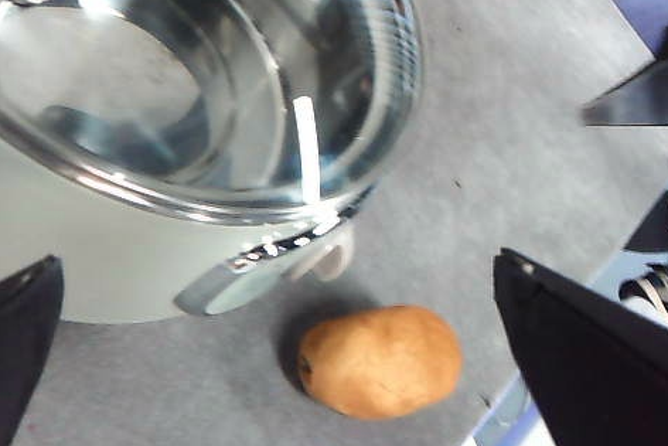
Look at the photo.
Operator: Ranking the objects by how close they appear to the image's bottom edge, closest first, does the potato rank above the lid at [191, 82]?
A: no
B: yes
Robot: B
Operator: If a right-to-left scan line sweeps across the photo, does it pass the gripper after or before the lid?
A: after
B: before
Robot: B
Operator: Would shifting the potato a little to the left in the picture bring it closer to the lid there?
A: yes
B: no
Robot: A
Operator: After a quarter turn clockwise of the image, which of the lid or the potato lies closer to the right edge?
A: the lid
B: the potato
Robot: A
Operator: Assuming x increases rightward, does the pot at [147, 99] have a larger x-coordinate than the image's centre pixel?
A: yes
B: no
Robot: B
